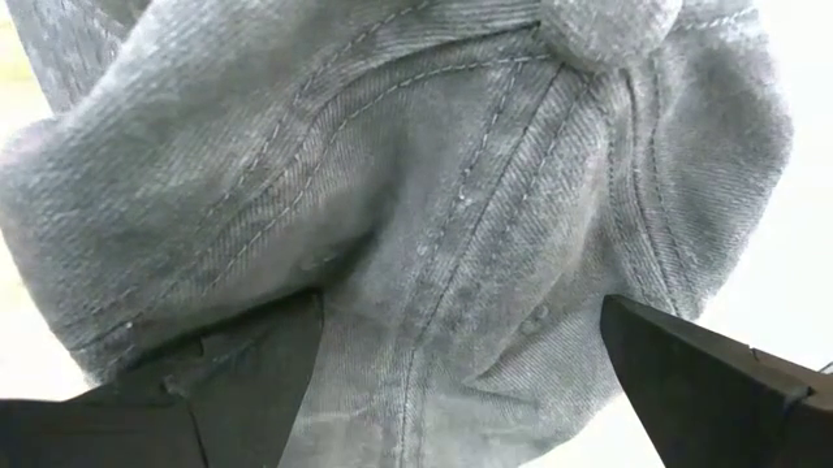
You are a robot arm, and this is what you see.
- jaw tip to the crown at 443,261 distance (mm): 18
